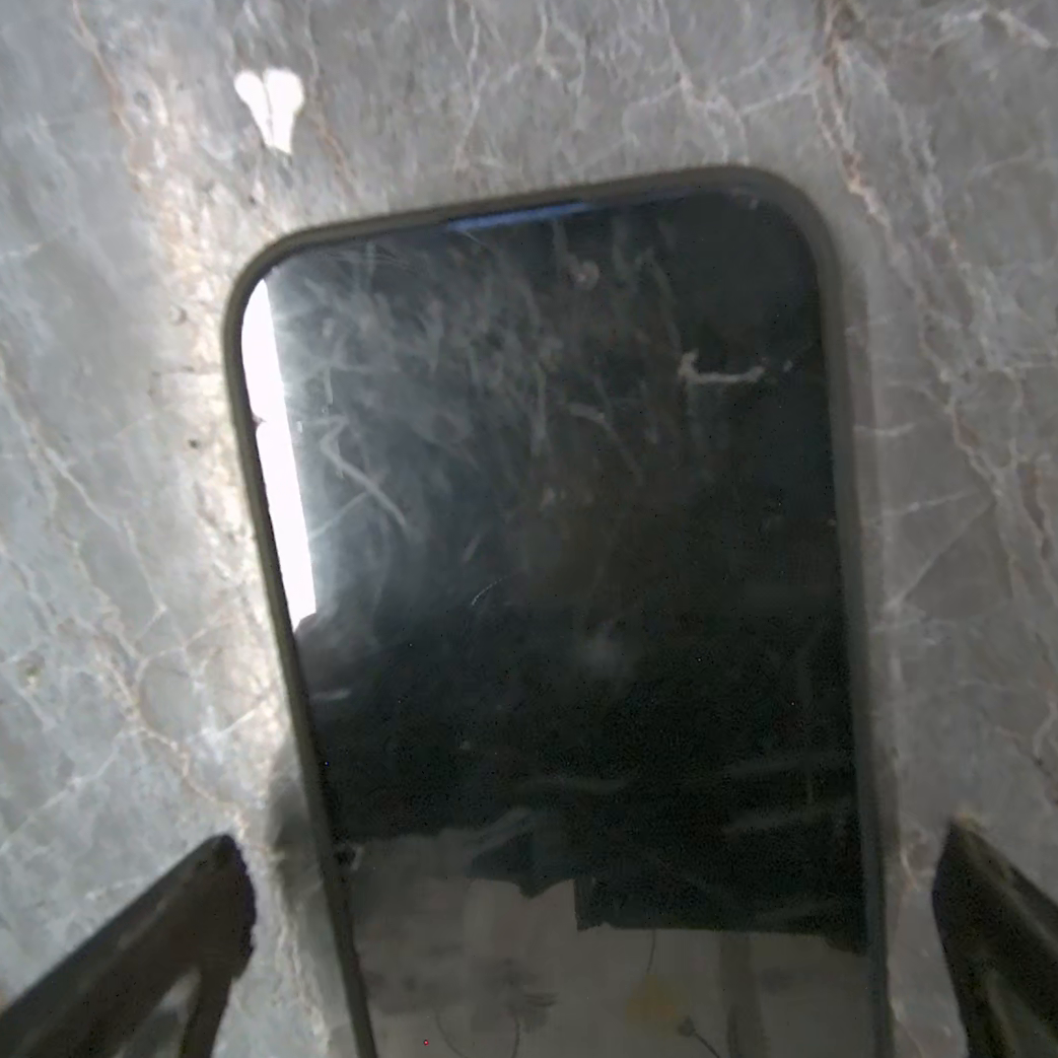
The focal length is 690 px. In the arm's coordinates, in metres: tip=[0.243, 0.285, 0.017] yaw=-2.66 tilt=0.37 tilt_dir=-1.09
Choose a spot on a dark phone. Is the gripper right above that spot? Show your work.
Dark phone: pixel (566, 587)
Spot straight below the gripper: (577, 877)
Error right in the image: about -0.001 m
Error up in the image: about 0.039 m
Image right, in the arm's axes = (cos(yaw), sin(yaw)) = (cos(-2.66), sin(-2.66)) = (-0.886, -0.463)
Image up, in the arm's axes = (-sin(yaw), cos(yaw)) = (0.463, -0.886)
Move = error right * image right + error up * image up = -0.001 * (-0.886, -0.463) + 0.039 * (0.463, -0.886) = (0.019, -0.034) m
Goal = tip + move = (0.243, 0.285) + (0.019, -0.034) = (0.262, 0.251) m
Distance to move = sqrt(0.019^2 + (-0.034)^2) = 0.039 m
Lined up (within 0.02 m)? 0.039 >= 0.02, so no
